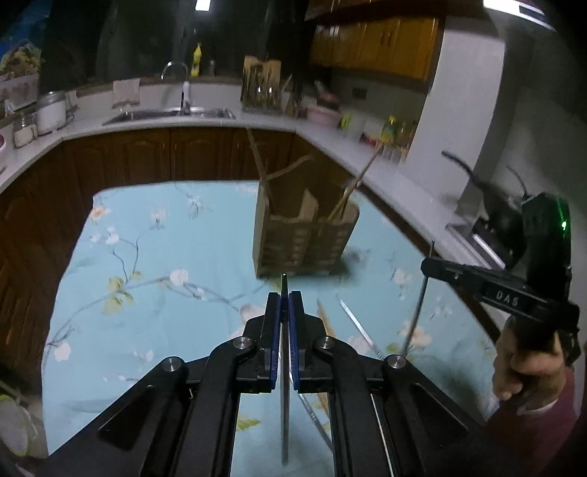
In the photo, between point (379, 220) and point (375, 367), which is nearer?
point (375, 367)

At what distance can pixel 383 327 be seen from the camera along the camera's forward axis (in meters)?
0.344

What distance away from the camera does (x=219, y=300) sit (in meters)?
0.320

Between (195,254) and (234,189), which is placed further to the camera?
(234,189)

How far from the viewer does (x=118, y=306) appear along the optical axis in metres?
0.254

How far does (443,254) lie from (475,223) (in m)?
0.266

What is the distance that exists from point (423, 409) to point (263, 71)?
1736mm

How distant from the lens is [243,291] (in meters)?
0.344

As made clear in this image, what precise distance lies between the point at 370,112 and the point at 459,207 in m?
1.021

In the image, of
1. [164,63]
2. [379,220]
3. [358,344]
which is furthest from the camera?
[164,63]

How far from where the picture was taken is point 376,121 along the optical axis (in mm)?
1379

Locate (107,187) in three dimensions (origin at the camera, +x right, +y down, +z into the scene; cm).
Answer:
(-110.3, -30.9, 101.9)

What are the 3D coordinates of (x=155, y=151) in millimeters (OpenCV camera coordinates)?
(-758, -488, 1043)

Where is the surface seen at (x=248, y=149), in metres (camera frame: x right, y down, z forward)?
(-0.257, -0.523, 1.262)

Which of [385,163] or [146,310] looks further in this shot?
[385,163]

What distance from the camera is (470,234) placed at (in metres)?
0.603

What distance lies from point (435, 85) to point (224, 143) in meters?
1.142

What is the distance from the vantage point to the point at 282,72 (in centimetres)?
156.3

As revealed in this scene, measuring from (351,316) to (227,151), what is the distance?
1171 millimetres

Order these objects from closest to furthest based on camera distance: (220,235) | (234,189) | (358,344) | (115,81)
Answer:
1. (358,344)
2. (220,235)
3. (234,189)
4. (115,81)

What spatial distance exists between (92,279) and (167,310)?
156 millimetres

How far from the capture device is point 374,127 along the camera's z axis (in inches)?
55.02

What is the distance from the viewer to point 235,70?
1.425 m
